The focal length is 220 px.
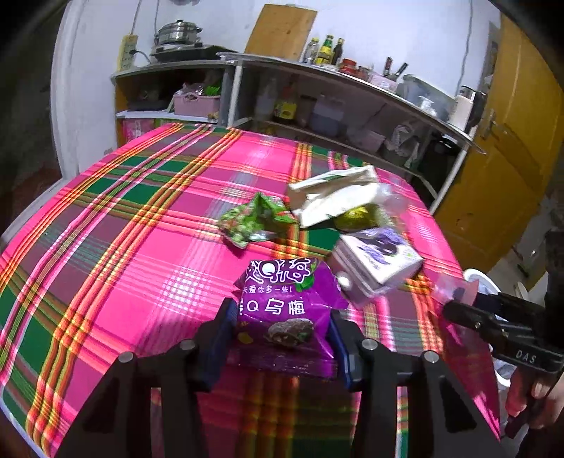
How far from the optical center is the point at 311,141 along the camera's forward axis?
3.537ft

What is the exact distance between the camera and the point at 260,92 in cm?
90.2

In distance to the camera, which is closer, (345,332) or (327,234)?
(345,332)

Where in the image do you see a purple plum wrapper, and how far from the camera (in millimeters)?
(286, 303), 100 millimeters

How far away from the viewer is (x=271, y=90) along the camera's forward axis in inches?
34.95

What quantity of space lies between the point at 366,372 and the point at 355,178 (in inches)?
7.13

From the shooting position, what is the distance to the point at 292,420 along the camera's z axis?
0.305ft

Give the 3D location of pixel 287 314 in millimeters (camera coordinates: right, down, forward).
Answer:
(4, 32, 97)

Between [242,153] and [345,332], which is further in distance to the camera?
[242,153]

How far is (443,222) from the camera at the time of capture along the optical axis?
38.05 inches

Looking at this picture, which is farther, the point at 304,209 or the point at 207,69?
the point at 207,69

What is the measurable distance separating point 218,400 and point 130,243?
0.469ft

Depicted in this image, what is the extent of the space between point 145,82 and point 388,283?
1.36m

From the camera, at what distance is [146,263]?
0.15m

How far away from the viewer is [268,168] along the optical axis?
0.983ft

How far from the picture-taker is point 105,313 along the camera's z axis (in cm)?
10.8

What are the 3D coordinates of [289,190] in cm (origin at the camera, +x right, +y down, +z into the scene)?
(0.9, -5.5, 20.5)

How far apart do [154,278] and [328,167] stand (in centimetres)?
32.6
